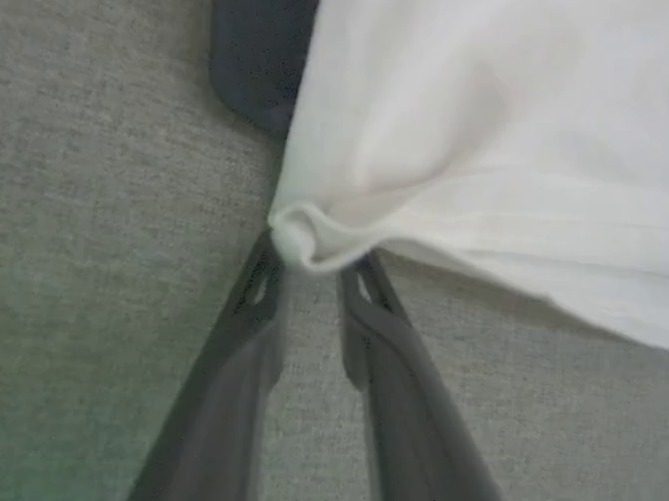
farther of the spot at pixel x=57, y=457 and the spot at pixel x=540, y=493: spot at pixel x=540, y=493
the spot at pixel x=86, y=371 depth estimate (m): 0.10
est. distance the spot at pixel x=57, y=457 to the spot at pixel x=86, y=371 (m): 0.02
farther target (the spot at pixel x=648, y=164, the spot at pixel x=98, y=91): spot at pixel x=648, y=164
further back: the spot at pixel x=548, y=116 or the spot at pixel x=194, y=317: spot at pixel x=548, y=116
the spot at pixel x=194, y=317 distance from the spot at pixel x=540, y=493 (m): 0.14
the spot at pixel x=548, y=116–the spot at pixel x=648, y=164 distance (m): 0.07
